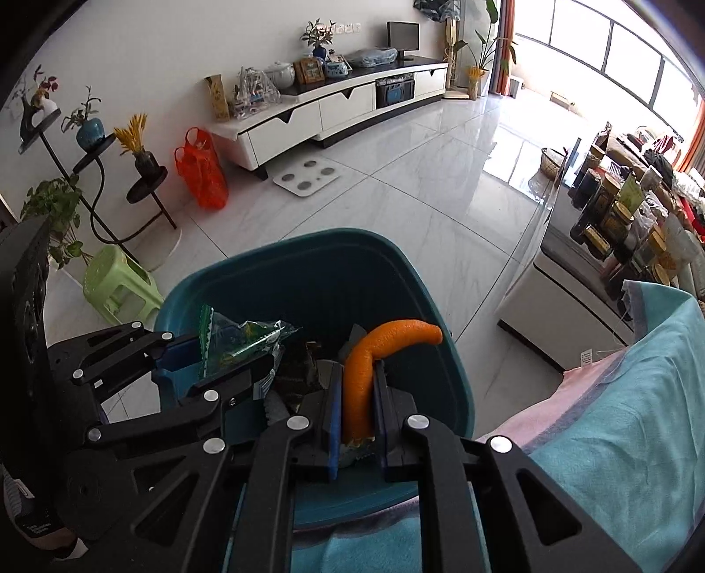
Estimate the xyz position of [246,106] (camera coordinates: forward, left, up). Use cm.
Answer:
(103.3, 56.6, 103.8)

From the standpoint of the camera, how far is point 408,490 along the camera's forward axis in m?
0.123

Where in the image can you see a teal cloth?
(617, 419)

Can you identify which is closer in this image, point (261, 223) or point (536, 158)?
point (261, 223)

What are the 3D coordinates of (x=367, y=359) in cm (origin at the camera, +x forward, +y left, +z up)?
(10.4, -0.5, -2.1)

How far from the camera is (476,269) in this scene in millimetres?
985

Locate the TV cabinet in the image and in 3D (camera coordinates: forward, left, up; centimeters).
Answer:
[335,110], at (128.4, 11.6, 114.7)

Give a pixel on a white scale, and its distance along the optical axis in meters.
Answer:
(306, 174), 1.304 meters

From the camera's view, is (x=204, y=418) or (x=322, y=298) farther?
(x=322, y=298)

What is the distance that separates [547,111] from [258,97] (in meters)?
3.480

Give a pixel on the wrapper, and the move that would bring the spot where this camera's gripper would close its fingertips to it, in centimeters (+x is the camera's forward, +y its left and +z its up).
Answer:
(238, 340), offset (1.7, 6.9, 1.7)

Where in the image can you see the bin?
(432, 309)

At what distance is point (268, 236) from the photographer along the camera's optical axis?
1.097m

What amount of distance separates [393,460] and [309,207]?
123.5cm

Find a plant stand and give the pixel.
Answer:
[102, 176]

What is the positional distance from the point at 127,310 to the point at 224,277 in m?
1.154

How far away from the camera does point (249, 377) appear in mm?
121

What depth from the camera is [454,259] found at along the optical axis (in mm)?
1009

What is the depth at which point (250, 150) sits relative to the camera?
3.609 ft

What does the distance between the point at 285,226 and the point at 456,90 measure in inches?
99.20

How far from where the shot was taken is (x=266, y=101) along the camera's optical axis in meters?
1.074

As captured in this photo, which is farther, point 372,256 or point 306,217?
point 306,217

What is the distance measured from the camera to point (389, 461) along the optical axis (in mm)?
61
